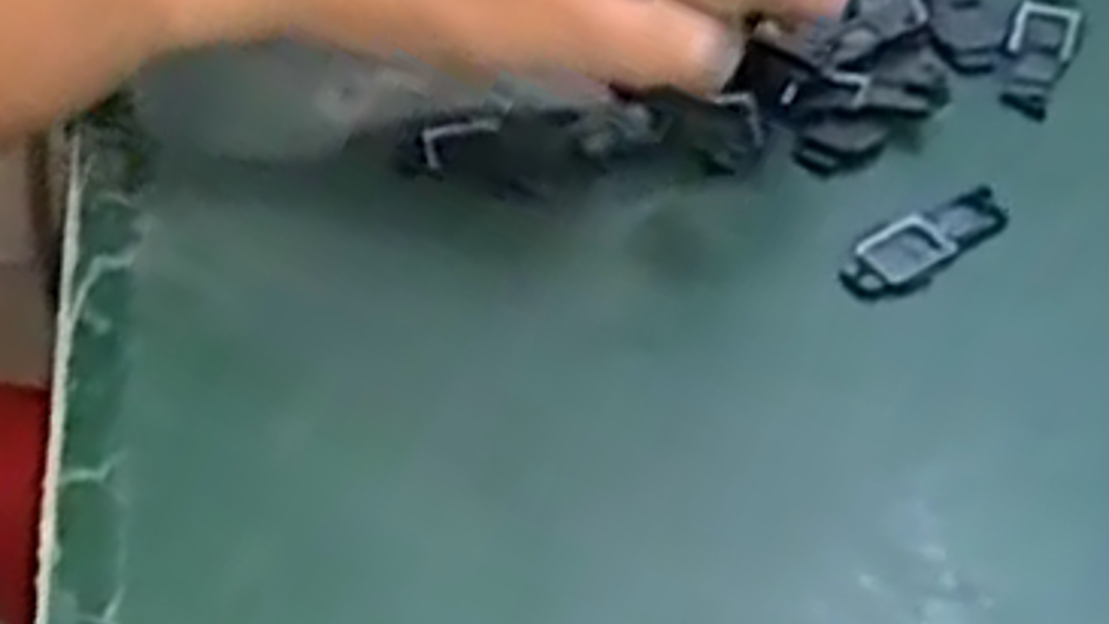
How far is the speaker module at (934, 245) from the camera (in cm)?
44.2
